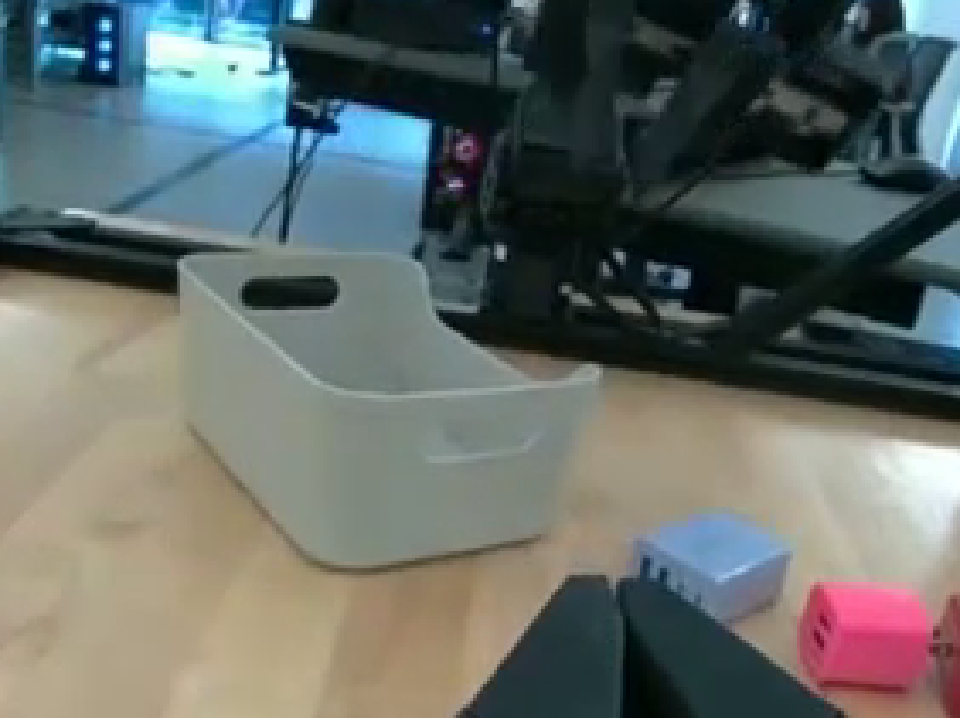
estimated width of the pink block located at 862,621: 1.9 inches
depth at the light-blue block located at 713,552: 18.3 inches
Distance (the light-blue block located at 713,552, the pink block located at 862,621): 2.7 inches
